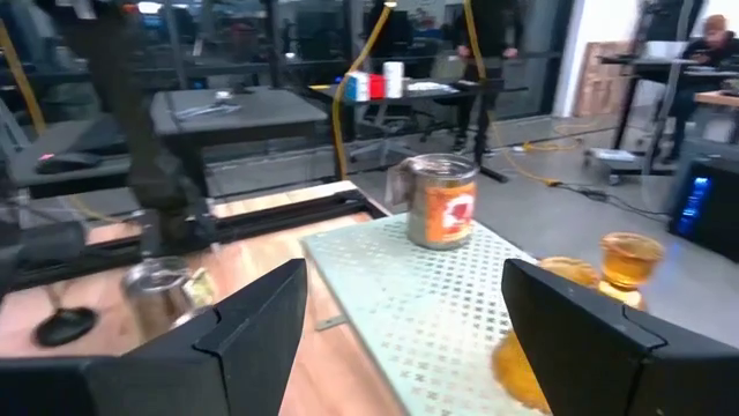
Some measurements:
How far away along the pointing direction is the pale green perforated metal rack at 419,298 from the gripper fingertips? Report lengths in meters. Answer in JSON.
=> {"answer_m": 0.205}
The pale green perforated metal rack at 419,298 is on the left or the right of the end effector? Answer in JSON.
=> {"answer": "right"}
